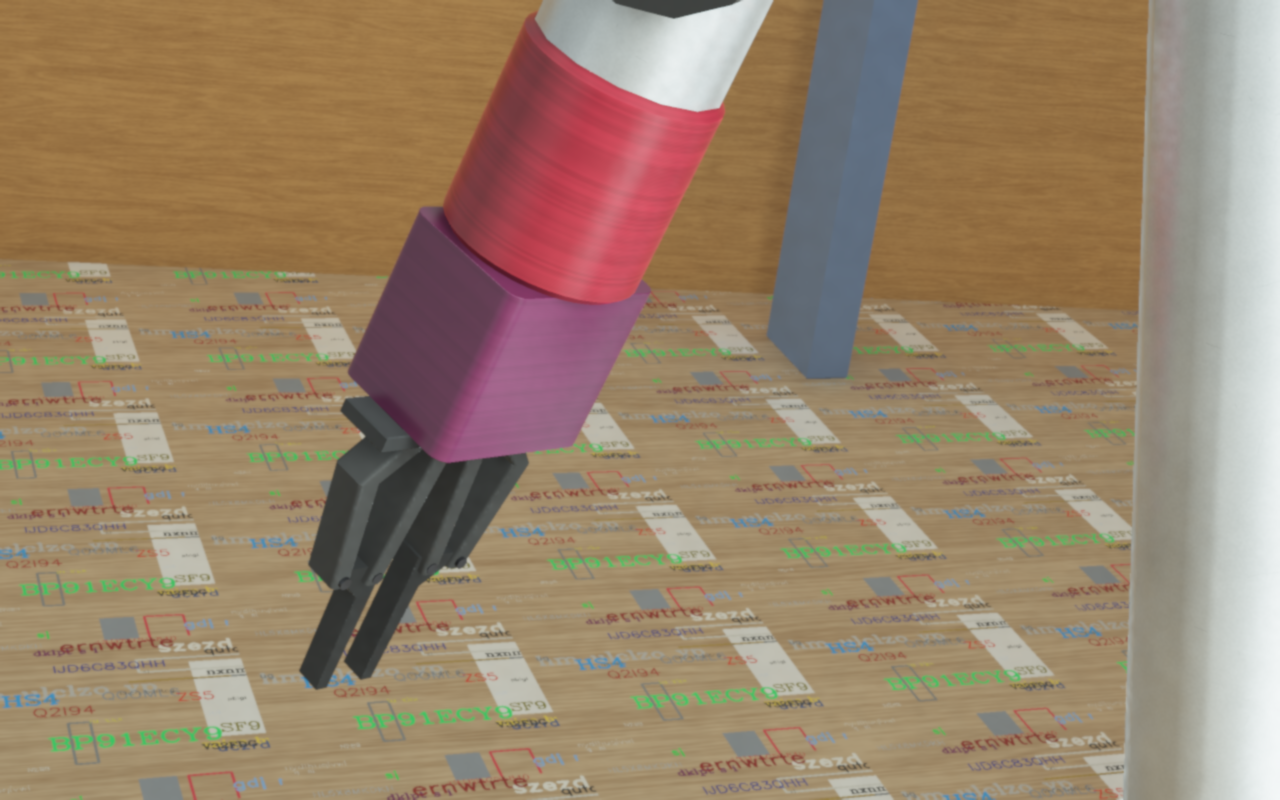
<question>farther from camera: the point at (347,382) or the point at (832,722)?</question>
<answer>The point at (347,382)</answer>
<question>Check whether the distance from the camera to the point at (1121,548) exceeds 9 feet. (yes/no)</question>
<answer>Yes</answer>
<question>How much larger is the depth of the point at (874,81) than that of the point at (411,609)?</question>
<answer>Approximately 2.3 feet</answer>
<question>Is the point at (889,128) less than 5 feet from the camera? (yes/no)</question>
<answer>No</answer>
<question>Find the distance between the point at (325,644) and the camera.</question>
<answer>Approximately 2.6 feet</answer>
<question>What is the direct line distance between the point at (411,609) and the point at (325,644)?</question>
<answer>Approximately 7.2 feet</answer>
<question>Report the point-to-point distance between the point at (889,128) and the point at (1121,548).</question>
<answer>Approximately 2.6 feet</answer>
